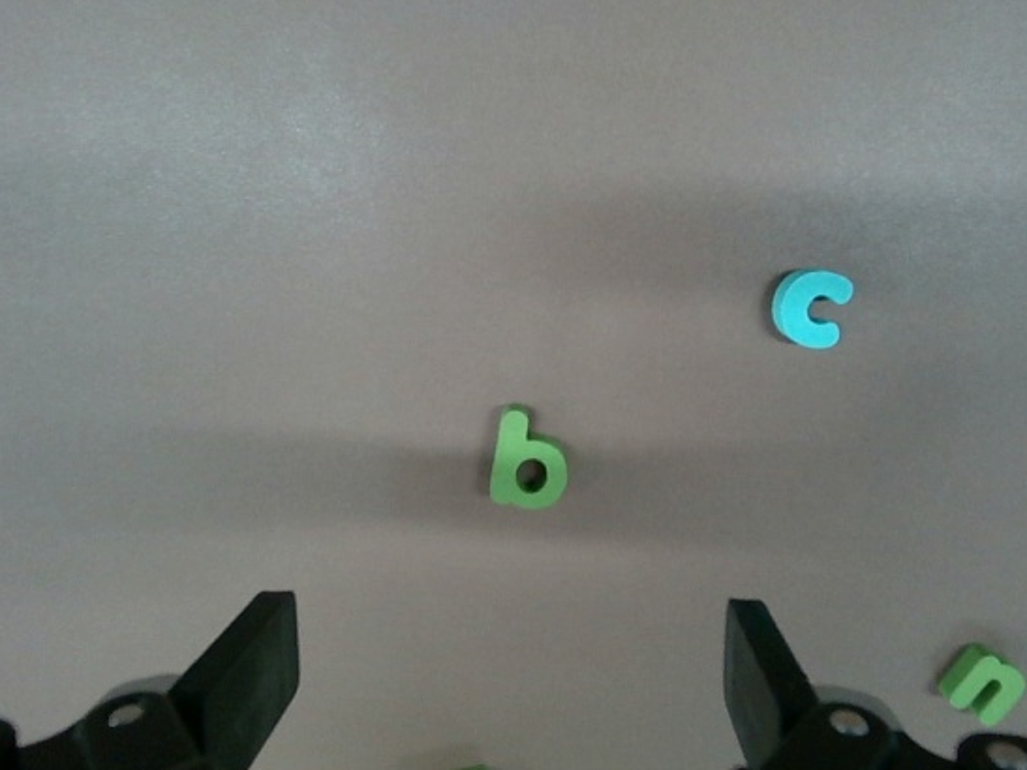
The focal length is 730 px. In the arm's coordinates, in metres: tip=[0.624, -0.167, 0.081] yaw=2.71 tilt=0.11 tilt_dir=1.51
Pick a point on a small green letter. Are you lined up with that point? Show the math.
Small green letter: pixel (528, 476)
Where the gripper would land: (517, 502)
Gap right in the picture ≈ 0.004 m
Gap up in the picture ≈ 0.006 m
Picture right, in the arm's axes = (cos(yaw), sin(yaw)) = (cos(2.71), sin(2.71)) = (-0.908, 0.418)
Picture up, in the arm's axes = (-sin(yaw), cos(yaw)) = (-0.418, -0.908)
Move = gap right × picture right + gap up × picture up = 0.004 × (-0.908, 0.418) + 0.006 × (-0.418, -0.908) = (-0.006, -0.004) m
Goal = tip + move = (0.624, -0.167) + (-0.006, -0.004) = (0.618, -0.171) m
Length of the move = √((-0.006)² + (-0.004)²) = 0.007 m
Lined up (within 0.02 m)? 0.007 < 0.02, so yes
